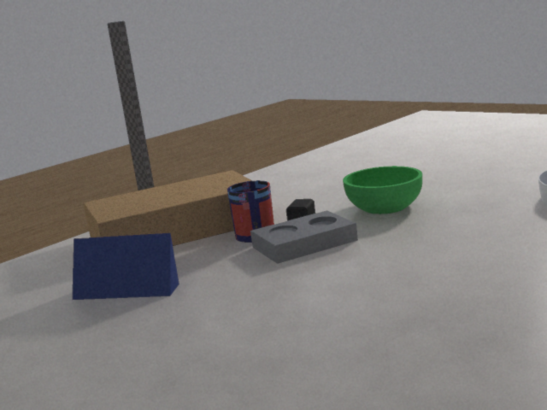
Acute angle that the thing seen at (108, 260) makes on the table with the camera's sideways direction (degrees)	11 degrees
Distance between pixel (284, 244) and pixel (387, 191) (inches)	6 in
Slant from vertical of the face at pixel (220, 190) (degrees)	89 degrees
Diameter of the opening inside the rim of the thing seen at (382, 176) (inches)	3 in
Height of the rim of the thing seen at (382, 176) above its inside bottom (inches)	1 in
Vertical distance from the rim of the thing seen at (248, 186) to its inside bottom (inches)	2 in
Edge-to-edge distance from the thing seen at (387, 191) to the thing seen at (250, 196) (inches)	4 in
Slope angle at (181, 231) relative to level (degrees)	90 degrees
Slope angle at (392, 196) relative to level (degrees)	80 degrees
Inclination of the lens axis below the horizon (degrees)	17 degrees
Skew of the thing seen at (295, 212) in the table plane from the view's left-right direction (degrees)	71 degrees
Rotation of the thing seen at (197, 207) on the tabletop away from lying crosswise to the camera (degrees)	23 degrees
